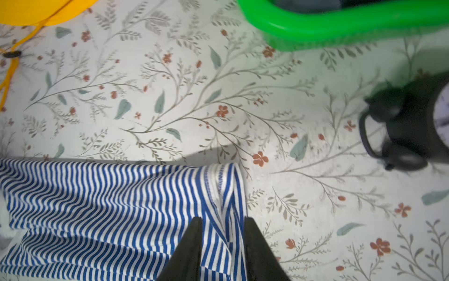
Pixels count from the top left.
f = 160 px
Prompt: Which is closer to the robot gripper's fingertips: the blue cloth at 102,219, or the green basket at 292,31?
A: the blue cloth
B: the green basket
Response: B

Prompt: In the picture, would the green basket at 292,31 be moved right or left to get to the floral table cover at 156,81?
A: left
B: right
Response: A

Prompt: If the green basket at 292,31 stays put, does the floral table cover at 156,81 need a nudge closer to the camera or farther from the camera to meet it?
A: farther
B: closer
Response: B

